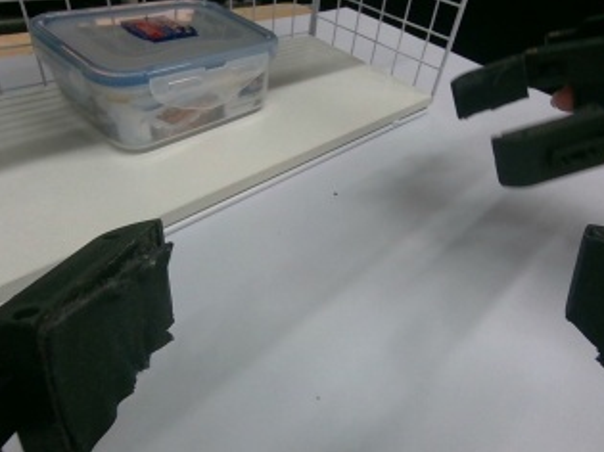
How much deeper does the surface at (328, 67) sit in the image than the surface at (578, 217)?
Answer: 0.100 m
How much deeper does the surface at (428, 177) sit in the image than the surface at (98, 46)?
Answer: 0.064 m
How much deeper does the surface at (323, 213) sit in the image than the surface at (338, 324)?
Answer: 0.057 m
Measure how far the surface at (338, 324) and the surface at (549, 146) are from each other.
Answer: 0.117 m
Please compute the straight-line distance between the surface at (328, 67) and the surface at (428, 177).
Answer: 0.155 m
Depth reading at the surface at (549, 146)?
Answer: 0.152 m
